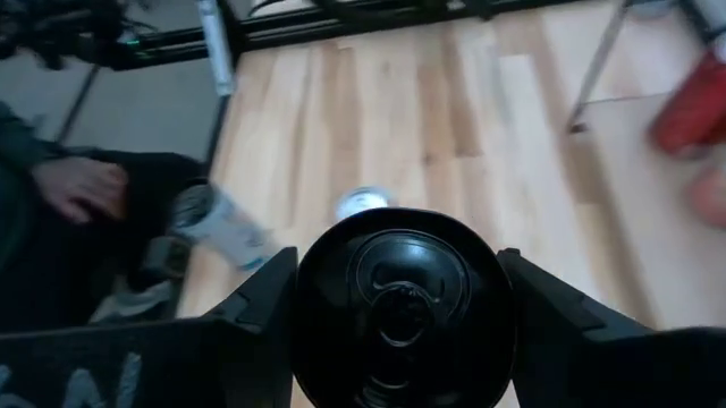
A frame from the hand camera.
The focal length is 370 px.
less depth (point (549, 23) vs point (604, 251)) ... point (604, 251)
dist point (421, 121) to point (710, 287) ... 37.2 cm
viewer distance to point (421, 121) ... 54.4 cm
